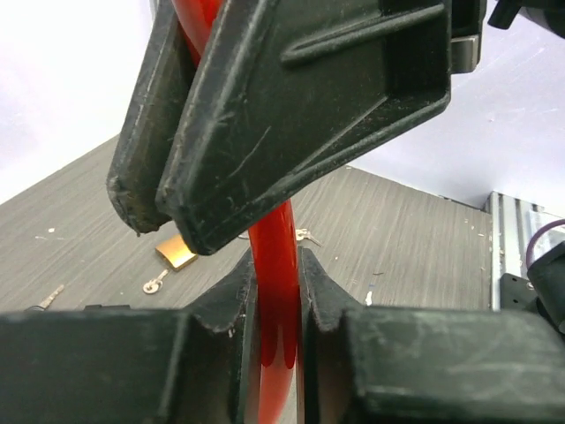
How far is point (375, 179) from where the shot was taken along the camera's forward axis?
2.142 ft

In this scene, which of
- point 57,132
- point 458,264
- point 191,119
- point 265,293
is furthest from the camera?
point 57,132

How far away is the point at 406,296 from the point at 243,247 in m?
0.24

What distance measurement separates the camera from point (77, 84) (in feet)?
1.96

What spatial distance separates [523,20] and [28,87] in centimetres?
73.7

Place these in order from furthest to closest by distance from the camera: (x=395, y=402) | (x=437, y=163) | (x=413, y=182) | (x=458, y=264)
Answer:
(x=413, y=182), (x=437, y=163), (x=458, y=264), (x=395, y=402)

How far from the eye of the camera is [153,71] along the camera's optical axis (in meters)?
0.07

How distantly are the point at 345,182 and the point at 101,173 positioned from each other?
430 mm

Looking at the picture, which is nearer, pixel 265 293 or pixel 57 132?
pixel 265 293

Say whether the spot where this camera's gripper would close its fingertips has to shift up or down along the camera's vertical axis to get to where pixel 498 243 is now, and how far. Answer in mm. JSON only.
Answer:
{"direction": "down", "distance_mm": 31}

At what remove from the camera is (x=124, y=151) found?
63mm

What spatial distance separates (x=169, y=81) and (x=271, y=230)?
41 mm

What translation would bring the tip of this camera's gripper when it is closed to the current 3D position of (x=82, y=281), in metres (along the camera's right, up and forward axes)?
(-0.254, -0.070, 0.290)

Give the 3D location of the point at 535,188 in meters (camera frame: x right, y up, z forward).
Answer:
(0.463, 0.046, 0.627)

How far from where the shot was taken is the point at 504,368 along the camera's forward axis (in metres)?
0.03

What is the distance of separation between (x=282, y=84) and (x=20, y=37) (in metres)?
0.62

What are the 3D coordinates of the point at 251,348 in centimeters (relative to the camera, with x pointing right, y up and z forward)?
(-0.8, -3.3, 8.4)

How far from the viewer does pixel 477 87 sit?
0.56m

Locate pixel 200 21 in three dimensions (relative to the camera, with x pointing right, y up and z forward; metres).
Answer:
(-0.015, 0.034, 0.061)

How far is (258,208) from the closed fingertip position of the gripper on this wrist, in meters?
0.09

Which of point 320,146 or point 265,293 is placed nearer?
point 320,146

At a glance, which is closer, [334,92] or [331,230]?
[334,92]

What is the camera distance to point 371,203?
60.0 centimetres

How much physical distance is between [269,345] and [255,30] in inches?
3.48

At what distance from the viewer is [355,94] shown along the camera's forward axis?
0.08m

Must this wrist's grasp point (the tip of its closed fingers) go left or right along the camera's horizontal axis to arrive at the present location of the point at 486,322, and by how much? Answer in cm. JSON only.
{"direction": "right", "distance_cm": 2.3}

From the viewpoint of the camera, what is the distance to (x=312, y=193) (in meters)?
0.61
